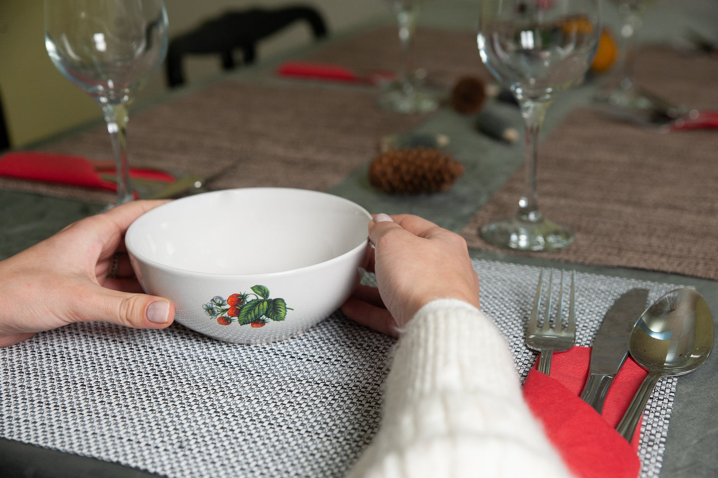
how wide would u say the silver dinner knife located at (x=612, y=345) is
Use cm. 2.2
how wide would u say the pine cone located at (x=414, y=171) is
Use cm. 3.9
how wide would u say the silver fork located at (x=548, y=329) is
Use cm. 2.9
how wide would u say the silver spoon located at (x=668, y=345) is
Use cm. 4.6
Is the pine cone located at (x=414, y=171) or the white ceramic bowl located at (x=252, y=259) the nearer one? white ceramic bowl
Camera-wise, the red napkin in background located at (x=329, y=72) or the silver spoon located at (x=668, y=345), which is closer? silver spoon
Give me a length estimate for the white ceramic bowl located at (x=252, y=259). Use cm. 15.4
